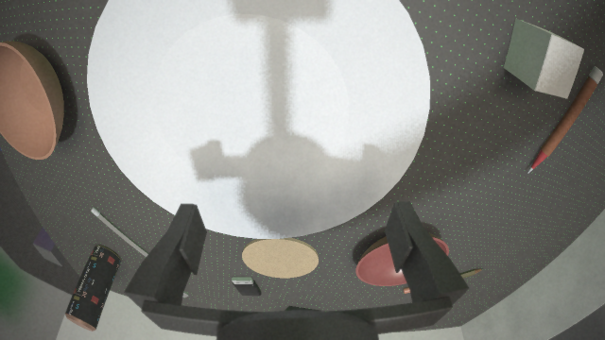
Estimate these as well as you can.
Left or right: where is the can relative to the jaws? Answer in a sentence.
Pretty sure it's left.
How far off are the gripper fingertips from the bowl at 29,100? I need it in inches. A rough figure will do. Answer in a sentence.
I estimate 12 inches.
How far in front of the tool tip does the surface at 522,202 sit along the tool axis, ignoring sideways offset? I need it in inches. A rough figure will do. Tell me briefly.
3 inches ahead.
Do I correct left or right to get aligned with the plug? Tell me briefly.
Left, I think.
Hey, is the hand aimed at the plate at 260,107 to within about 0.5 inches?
no
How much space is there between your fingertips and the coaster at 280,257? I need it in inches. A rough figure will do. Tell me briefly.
8 inches from the fingertips.
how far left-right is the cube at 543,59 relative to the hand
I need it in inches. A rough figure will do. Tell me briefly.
Just about 6 inches right.
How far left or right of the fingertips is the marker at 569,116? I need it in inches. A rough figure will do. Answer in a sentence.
I'd say 11 inches right.
